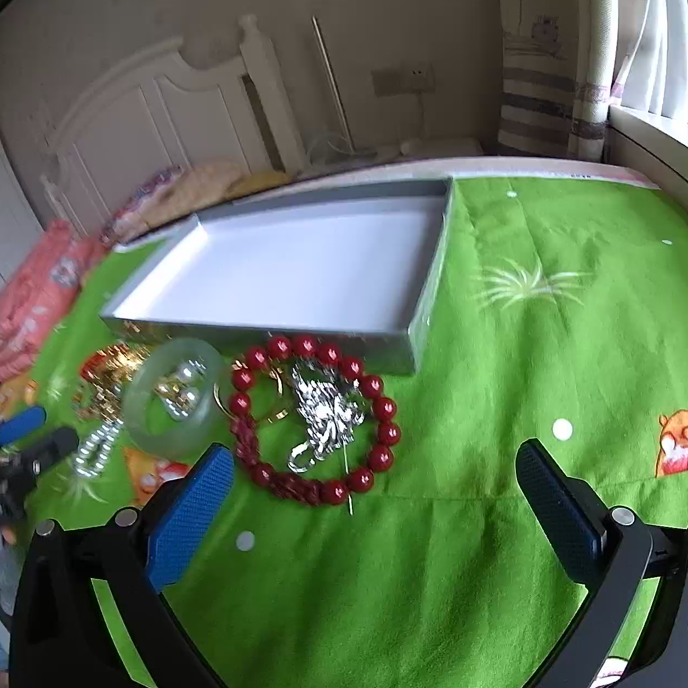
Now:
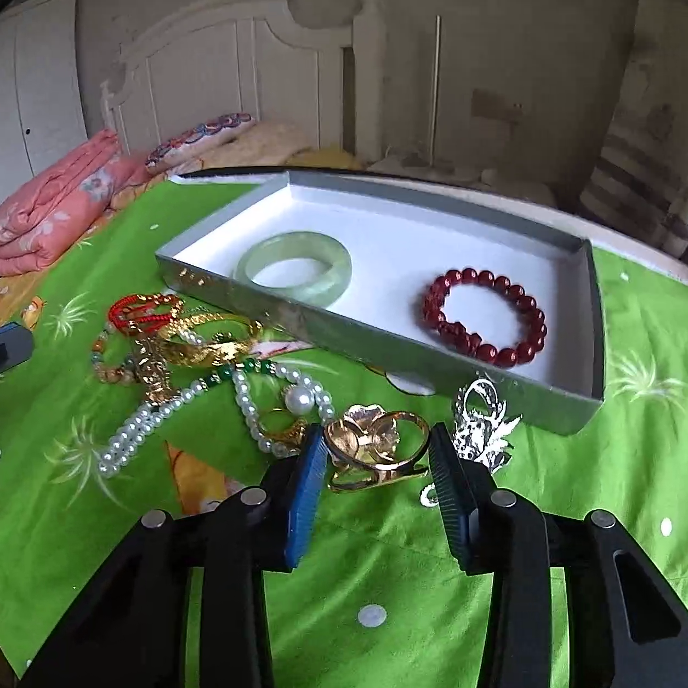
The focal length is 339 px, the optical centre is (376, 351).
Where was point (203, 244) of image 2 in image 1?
[136, 298]
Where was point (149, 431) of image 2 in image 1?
[112, 441]
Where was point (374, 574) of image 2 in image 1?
[246, 506]
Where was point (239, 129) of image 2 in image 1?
[173, 183]
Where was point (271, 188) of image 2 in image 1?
[181, 234]
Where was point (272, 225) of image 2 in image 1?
[187, 264]
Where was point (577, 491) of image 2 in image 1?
[429, 408]
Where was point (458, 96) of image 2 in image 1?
[359, 84]
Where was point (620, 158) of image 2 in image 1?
[520, 87]
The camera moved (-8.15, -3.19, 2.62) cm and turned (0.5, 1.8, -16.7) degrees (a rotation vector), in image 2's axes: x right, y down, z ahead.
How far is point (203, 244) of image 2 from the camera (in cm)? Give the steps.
Same point in image 1: (136, 298)
Lens distortion: too large to triangulate
Depth ≈ 23.9 cm
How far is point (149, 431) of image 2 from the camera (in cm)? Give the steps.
Same point in image 1: (112, 441)
Lens distortion: too large to triangulate
Depth ≈ 14.1 cm
